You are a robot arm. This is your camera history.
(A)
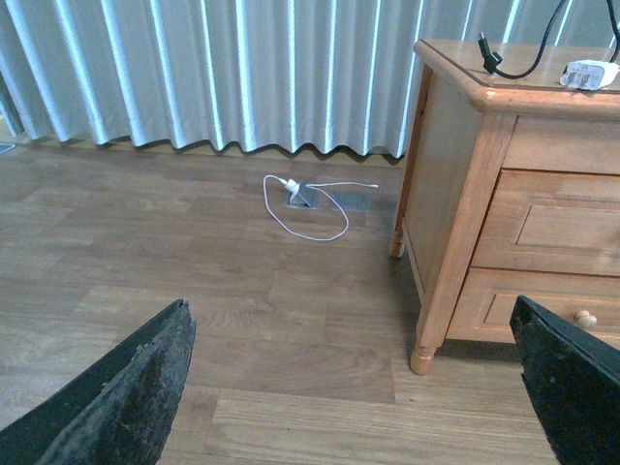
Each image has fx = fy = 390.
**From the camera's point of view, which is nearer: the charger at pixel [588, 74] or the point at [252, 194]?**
the charger at pixel [588, 74]

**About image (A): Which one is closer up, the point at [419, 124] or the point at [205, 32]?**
the point at [419, 124]

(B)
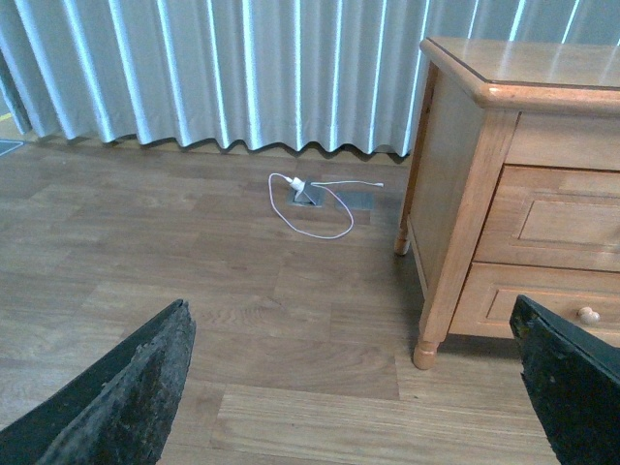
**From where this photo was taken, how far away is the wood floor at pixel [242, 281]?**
0.92 m

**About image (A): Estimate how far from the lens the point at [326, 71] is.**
1.34 m

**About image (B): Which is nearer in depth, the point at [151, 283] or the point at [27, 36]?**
the point at [151, 283]

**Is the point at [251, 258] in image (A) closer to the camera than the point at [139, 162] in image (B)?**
yes

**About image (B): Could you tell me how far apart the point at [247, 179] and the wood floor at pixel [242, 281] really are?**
0.55 m

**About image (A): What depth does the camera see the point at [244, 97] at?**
1.39 m

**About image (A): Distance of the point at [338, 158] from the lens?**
1.58 m

